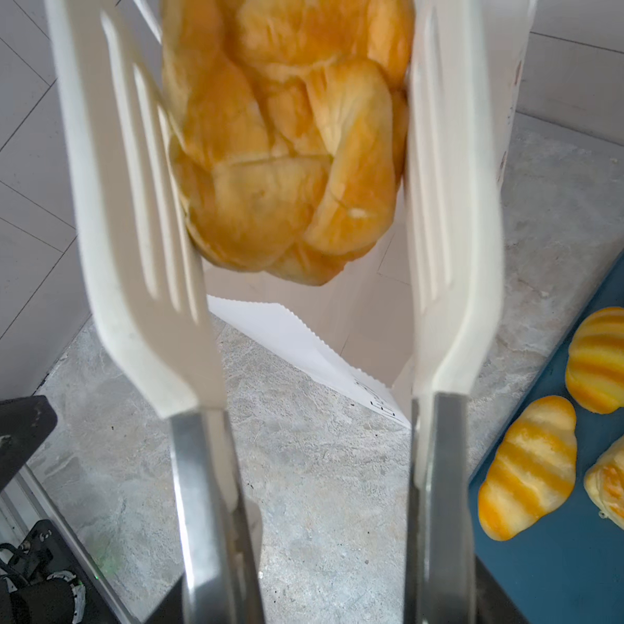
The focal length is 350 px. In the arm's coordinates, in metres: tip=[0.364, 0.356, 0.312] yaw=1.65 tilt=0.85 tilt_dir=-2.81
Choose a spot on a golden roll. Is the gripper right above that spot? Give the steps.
Golden roll: pixel (618, 360)
Going straight down, the gripper lands at: (400, 488)
Error right in the picture ≈ 0.193 m
Error up in the picture ≈ 0.097 m
Picture right, in the arm's axes = (cos(yaw), sin(yaw)) = (cos(1.65), sin(1.65)) = (-0.079, 0.997)
Picture up, in the arm's axes = (-sin(yaw), cos(yaw)) = (-0.997, -0.079)
Move = error right × picture right + error up × picture up = 0.193 × (-0.079, 0.997) + 0.097 × (-0.997, -0.079) = (-0.112, 0.185) m
Goal = tip + move = (0.364, 0.356) + (-0.112, 0.185) = (0.252, 0.541) m
Length of the move = √((-0.112)² + 0.185²) = 0.216 m
Lined up (within 0.02 m)? 0.216 ≥ 0.02, so no
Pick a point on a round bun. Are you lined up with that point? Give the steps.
Round bun: pixel (285, 74)
Going straight down, the gripper lands at: (400, 488)
Error right in the picture ≈ 0.004 m
Error up in the picture ≈ 0.096 m
Picture right, in the arm's axes = (cos(yaw), sin(yaw)) = (cos(1.65), sin(1.65)) = (-0.079, 0.997)
Picture up, in the arm's axes = (-sin(yaw), cos(yaw)) = (-0.997, -0.079)
Move = error right × picture right + error up × picture up = 0.004 × (-0.079, 0.997) + 0.096 × (-0.997, -0.079) = (-0.096, -0.004) m
Goal = tip + move = (0.364, 0.356) + (-0.096, -0.004) = (0.268, 0.352) m
Length of the move = √((-0.096)² + (-0.004)²) = 0.096 m
Lined up (within 0.02 m)? 0.096 ≥ 0.02, so no
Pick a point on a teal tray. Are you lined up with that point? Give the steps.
Teal tray: pixel (576, 570)
Going straight down, the gripper lands at: (400, 488)
Error right in the picture ≈ 0.148 m
Error up in the picture ≈ -0.061 m
Picture right, in the arm's axes = (cos(yaw), sin(yaw)) = (cos(1.65), sin(1.65)) = (-0.079, 0.997)
Picture up, in the arm's axes = (-sin(yaw), cos(yaw)) = (-0.997, -0.079)
Move = error right × picture right + error up × picture up = 0.148 × (-0.079, 0.997) + (-0.061) × (-0.997, -0.079) = (0.049, 0.152) m
Goal = tip + move = (0.364, 0.356) + (0.049, 0.152) = (0.413, 0.508) m
Length of the move = √(0.049² + 0.152²) = 0.160 m
Lined up (within 0.02 m)? 0.160 ≥ 0.02, so no
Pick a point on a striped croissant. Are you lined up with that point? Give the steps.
Striped croissant: pixel (528, 486)
Going straight down, the gripper lands at: (400, 488)
Error right in the picture ≈ 0.111 m
Error up in the picture ≈ 0.003 m
Picture right, in the arm's axes = (cos(yaw), sin(yaw)) = (cos(1.65), sin(1.65)) = (-0.079, 0.997)
Picture up, in the arm's axes = (-sin(yaw), cos(yaw)) = (-0.997, -0.079)
Move = error right × picture right + error up × picture up = 0.111 × (-0.079, 0.997) + 0.003 × (-0.997, -0.079) = (-0.012, 0.110) m
Goal = tip + move = (0.364, 0.356) + (-0.012, 0.110) = (0.352, 0.466) m
Length of the move = √((-0.012)² + 0.110²) = 0.111 m
Lined up (within 0.02 m)? 0.111 ≥ 0.02, so no
